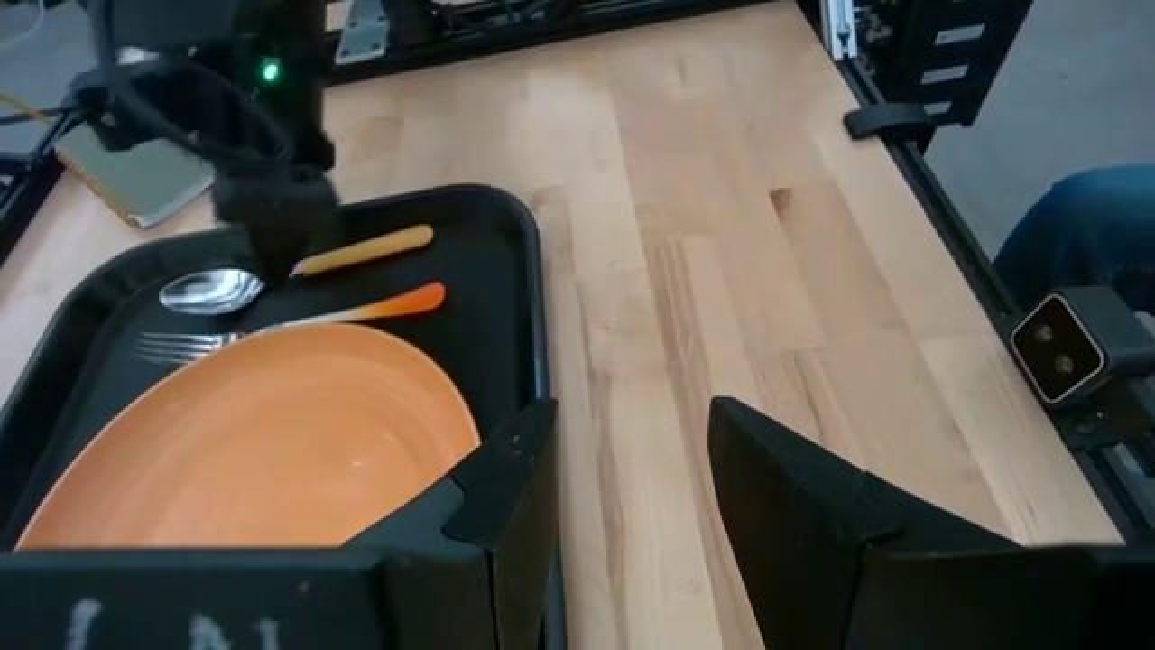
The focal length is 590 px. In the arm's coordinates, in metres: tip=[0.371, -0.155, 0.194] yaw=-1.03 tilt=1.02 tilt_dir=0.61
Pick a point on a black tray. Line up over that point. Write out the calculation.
Black tray: pixel (482, 334)
Spot straight below the gripper: (656, 635)
Offset right in the image ~ -0.094 m
Offset up in the image ~ 0.171 m
Image right, in the arm's axes = (cos(yaw), sin(yaw)) = (cos(-1.03), sin(-1.03)) = (0.515, -0.857)
Image up, in the arm's axes = (-sin(yaw), cos(yaw)) = (0.857, 0.515)
Move = offset right * image right + offset up * image up = -0.094 * (0.515, -0.857) + 0.171 * (0.857, 0.515) = (0.098, 0.169) m
New position = tip + move = (0.371, -0.155) + (0.098, 0.169) = (0.469, 0.014) m
Distance to move = sqrt(0.098**2 + 0.169**2) = 0.195 m
Already lined up (within 0.02 m)? 0.195 >= 0.02, so no
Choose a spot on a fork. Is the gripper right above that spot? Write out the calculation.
Fork: pixel (163, 345)
Spot straight below the gripper: (656, 635)
Offset right in the image ~ -0.328 m
Offset up in the image ~ 0.189 m
Image right, in the arm's axes = (cos(yaw), sin(yaw)) = (cos(-1.03), sin(-1.03)) = (0.515, -0.857)
Image up, in the arm's axes = (-sin(yaw), cos(yaw)) = (0.857, 0.515)
Move = offset right * image right + offset up * image up = -0.328 * (0.515, -0.857) + 0.189 * (0.857, 0.515) = (-0.007, 0.378) m
New position = tip + move = (0.371, -0.155) + (-0.007, 0.378) = (0.364, 0.223) m
Distance to move = sqrt((-0.007)**2 + 0.378**2) = 0.378 m
Lined up (within 0.02 m)? 0.378 >= 0.02, so no
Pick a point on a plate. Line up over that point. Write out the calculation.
Plate: pixel (298, 432)
Spot straight below the gripper: (656, 635)
Offset right in the image ~ -0.200 m
Offset up in the image ~ 0.111 m
Image right, in the arm's axes = (cos(yaw), sin(yaw)) = (cos(-1.03), sin(-1.03)) = (0.515, -0.857)
Image up, in the arm's axes = (-sin(yaw), cos(yaw)) = (0.857, 0.515)
Move = offset right * image right + offset up * image up = -0.200 * (0.515, -0.857) + 0.111 * (0.857, 0.515) = (-0.008, 0.229) m
New position = tip + move = (0.371, -0.155) + (-0.008, 0.229) = (0.363, 0.074) m
Distance to move = sqrt((-0.008)**2 + 0.229**2) = 0.229 m
Already lined up (within 0.02 m)? 0.229 >= 0.02, so no
